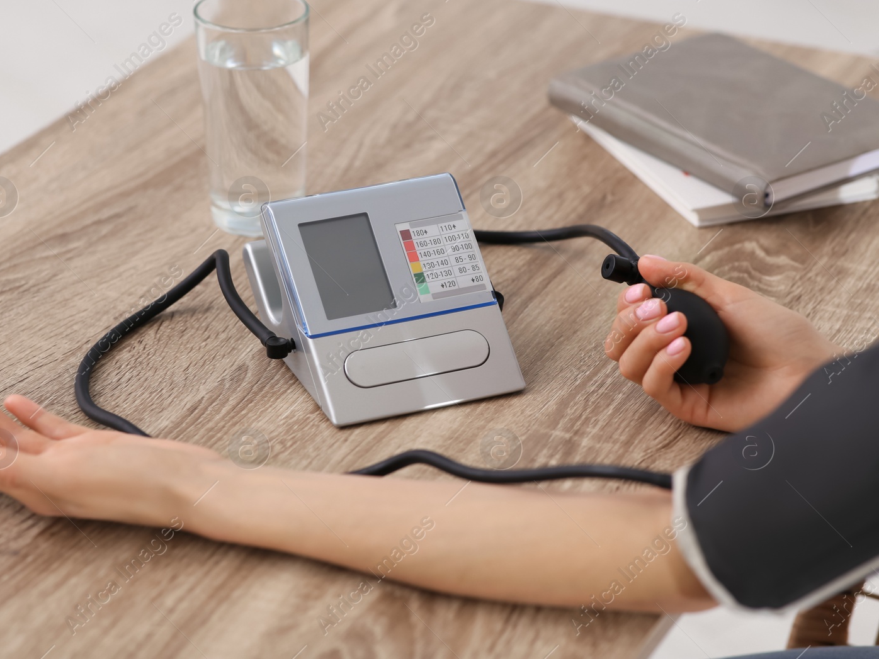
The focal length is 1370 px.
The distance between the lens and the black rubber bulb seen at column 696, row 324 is 657 mm.
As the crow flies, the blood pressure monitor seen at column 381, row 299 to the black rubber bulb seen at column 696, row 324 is 152 mm.
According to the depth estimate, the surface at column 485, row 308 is 680 mm from the camera.
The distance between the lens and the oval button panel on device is 668 mm.
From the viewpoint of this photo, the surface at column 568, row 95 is 901 mm away.
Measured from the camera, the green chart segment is 684 mm away.
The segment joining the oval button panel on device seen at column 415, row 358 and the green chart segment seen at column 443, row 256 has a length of 55 mm.
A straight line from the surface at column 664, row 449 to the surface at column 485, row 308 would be 111 mm long.
